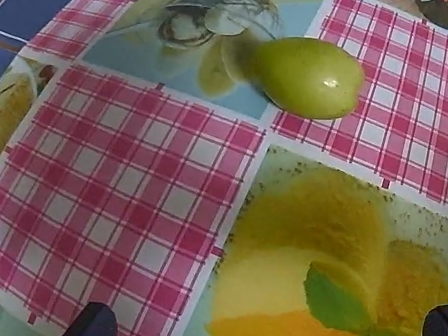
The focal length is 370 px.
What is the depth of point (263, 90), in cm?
17.8
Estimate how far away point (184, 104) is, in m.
0.17
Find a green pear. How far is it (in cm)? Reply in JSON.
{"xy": [309, 78], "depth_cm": 14.9}
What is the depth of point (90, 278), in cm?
13.9
